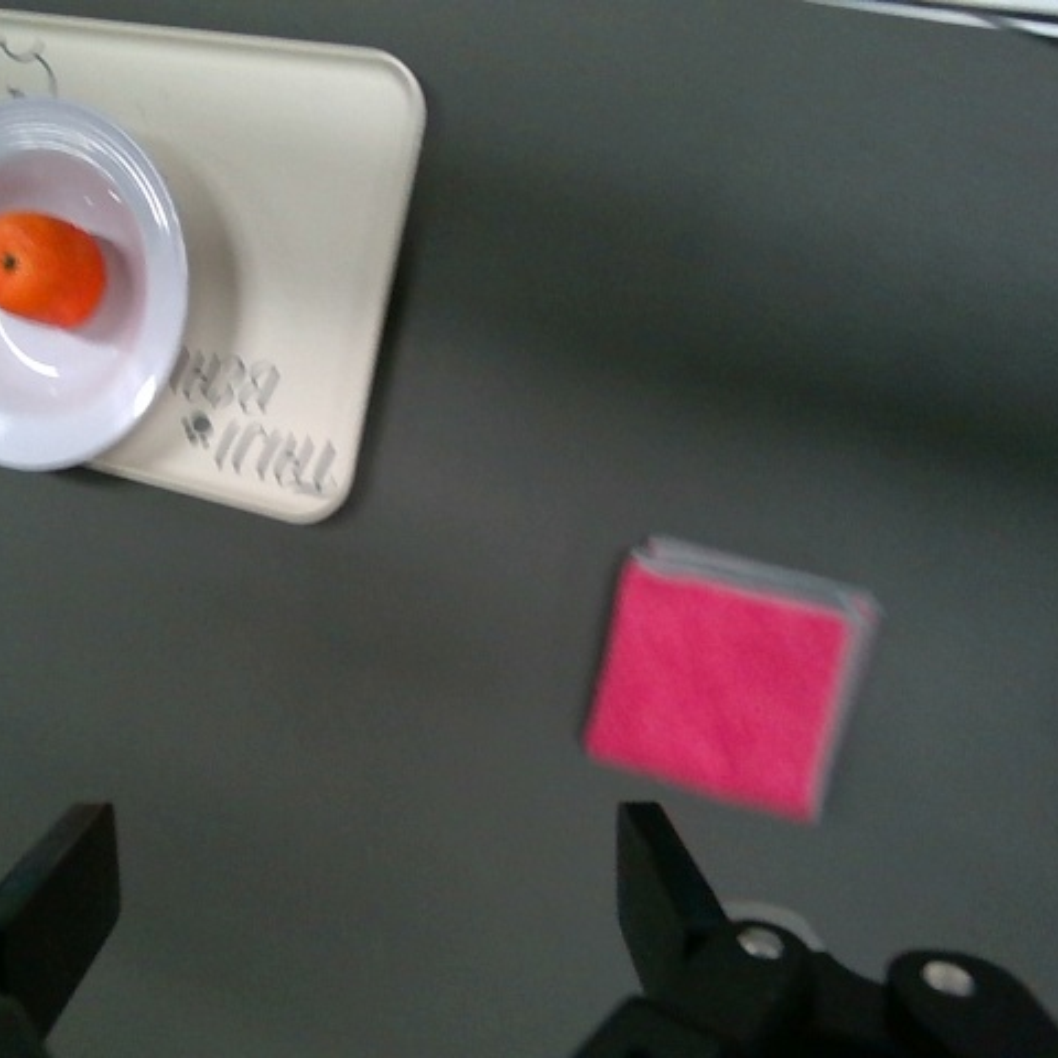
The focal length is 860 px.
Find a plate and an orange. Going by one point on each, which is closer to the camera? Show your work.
Plate: pixel (31, 395), depth ≈ 56.3 cm
Orange: pixel (40, 270), depth ≈ 48.8 cm
Depths: 48.8 < 56.3
Closer: orange
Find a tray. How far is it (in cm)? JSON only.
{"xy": [281, 142], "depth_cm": 50.2}
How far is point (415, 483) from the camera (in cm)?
49.8
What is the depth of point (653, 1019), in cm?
8.6
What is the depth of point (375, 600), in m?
0.512
